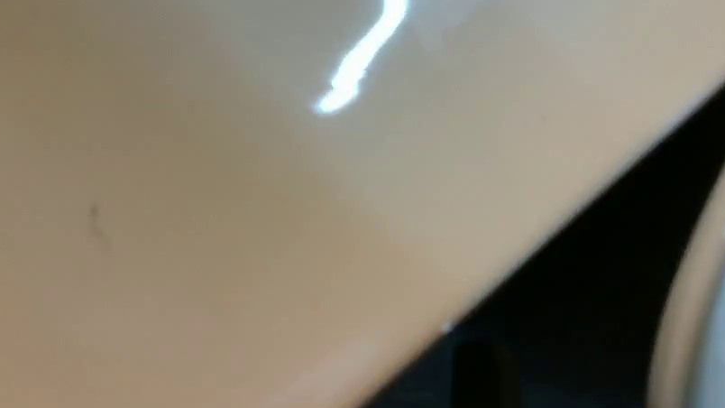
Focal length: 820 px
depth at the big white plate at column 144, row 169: 10.1 cm
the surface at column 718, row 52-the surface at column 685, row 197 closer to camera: the surface at column 718, row 52
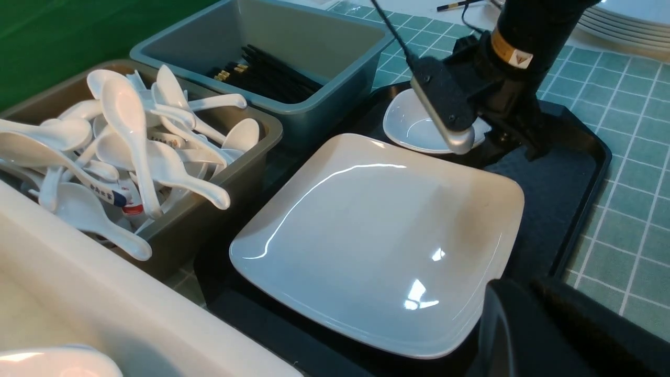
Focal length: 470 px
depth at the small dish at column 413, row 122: 61.4 cm
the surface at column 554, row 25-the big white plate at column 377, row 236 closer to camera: the surface at column 554, row 25
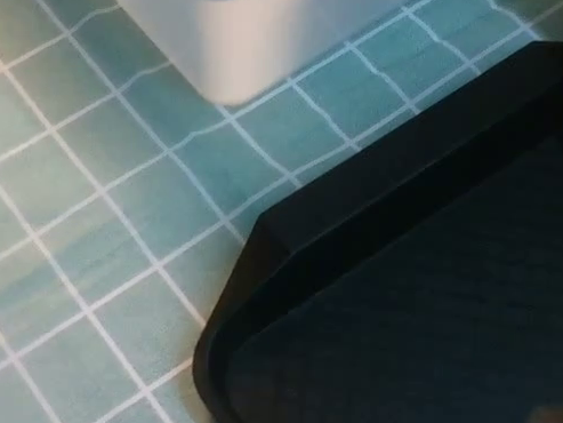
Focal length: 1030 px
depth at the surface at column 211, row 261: 48.7 cm
